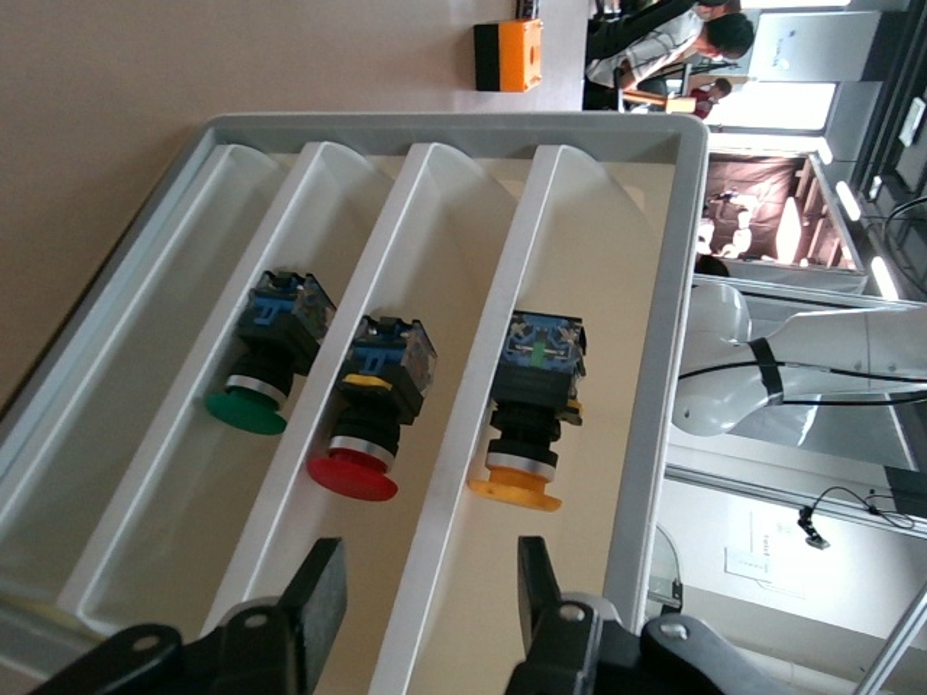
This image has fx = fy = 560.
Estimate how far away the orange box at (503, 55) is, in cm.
74.1
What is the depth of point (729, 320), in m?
0.804
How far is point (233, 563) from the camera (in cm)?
20.8
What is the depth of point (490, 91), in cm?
72.4
